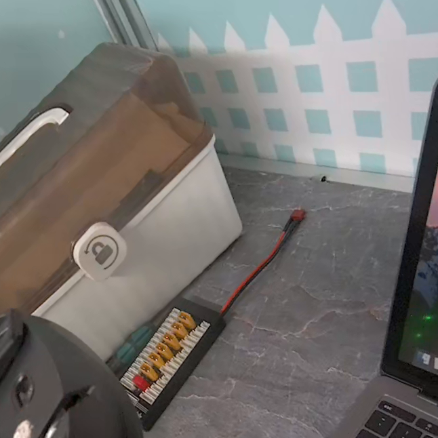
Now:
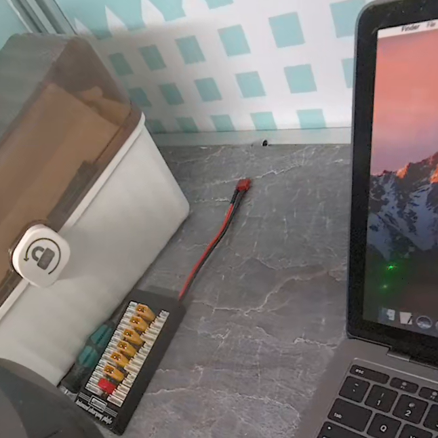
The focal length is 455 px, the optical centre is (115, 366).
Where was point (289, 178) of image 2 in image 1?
[344, 216]
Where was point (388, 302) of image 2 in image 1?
[424, 346]
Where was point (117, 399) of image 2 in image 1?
[149, 397]
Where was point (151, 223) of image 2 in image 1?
[205, 237]
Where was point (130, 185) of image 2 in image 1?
[191, 199]
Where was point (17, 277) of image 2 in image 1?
[75, 267]
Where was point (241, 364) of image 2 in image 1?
[273, 383]
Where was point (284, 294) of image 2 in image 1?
[324, 324]
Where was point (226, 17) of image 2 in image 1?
[305, 56]
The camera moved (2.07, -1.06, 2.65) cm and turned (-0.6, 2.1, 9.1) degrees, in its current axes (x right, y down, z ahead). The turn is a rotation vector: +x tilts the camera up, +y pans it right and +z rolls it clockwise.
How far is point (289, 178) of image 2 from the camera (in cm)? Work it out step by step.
In image 1: (344, 216)
Lens distortion: small, but non-square pixels can throw off triangulation
Depth ≈ 47.7 cm
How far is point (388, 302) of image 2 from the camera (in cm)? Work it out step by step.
In image 1: (424, 346)
Lens distortion: small
With the camera's turn undone = (424, 346) rotated by (0.6, -2.1, -9.1) degrees = (393, 296)
Disparity in y = 296 − 302 = -6 px, too small to triangulate
Depth ≈ 32.6 cm
